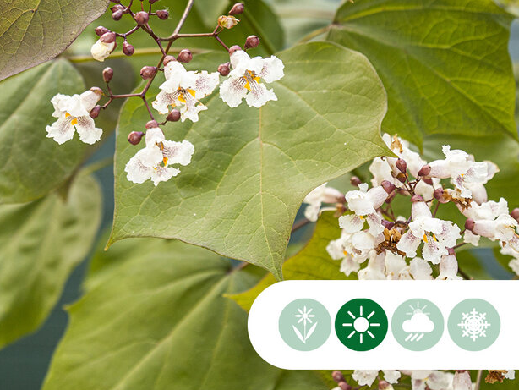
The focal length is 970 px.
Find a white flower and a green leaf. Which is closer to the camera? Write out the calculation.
White flower: at (158, 158), depth: about 43.1 cm
Green leaf: at (162, 329), depth: about 58.3 cm
Compare the depths: 43.1 < 58.3
Closer: white flower
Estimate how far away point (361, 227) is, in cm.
46.2
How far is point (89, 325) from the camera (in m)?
0.592
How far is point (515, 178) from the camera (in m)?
0.539
